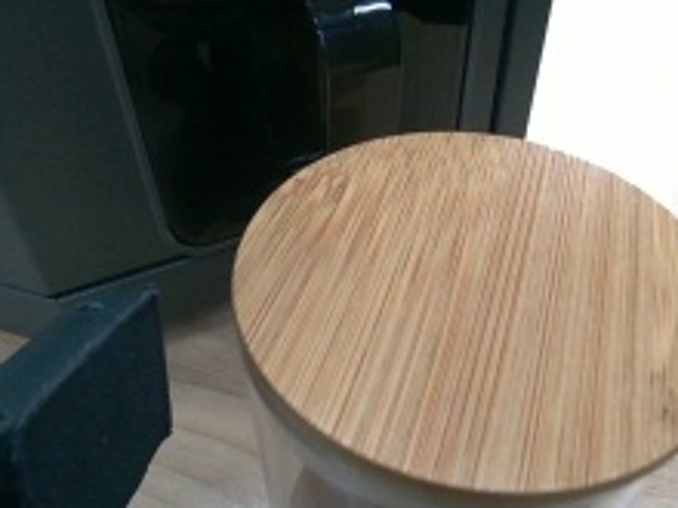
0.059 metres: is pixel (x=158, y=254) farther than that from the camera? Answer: yes
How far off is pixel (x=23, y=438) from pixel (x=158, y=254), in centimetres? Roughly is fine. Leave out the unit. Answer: 8
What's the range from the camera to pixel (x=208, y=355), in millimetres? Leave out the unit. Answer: 162
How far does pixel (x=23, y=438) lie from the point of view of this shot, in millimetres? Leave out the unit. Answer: 63
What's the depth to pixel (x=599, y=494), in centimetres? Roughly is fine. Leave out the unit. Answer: 6
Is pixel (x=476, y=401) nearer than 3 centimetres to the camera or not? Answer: no
